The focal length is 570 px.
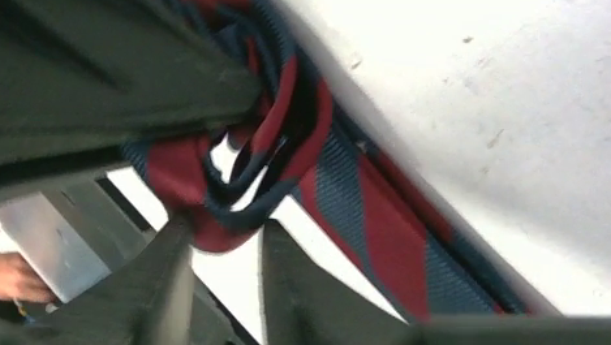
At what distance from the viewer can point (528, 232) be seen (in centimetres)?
14.8

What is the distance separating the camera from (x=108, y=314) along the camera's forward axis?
0.263 ft

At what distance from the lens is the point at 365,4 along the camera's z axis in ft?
0.445

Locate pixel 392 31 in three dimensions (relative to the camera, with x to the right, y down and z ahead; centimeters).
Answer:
(2.0, -3.3, 13.6)

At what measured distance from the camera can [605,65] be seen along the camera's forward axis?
0.111m

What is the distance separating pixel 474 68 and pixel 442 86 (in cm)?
1.0

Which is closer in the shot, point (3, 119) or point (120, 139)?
point (3, 119)

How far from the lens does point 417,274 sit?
17.3cm

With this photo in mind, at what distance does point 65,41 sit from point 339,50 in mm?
69

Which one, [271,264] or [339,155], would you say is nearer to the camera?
[271,264]

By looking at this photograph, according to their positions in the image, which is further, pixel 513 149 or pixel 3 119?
pixel 513 149

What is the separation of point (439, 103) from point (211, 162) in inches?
2.29

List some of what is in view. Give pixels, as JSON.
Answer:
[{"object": "navy-and-red striped tie", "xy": [390, 225]}]

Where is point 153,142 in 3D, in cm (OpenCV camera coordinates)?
(-3.9, -0.8, 14.1)

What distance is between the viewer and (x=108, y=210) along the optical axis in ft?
1.228

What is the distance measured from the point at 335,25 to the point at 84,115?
0.218ft

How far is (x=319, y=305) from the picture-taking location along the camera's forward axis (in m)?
0.089

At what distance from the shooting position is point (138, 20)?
138 mm
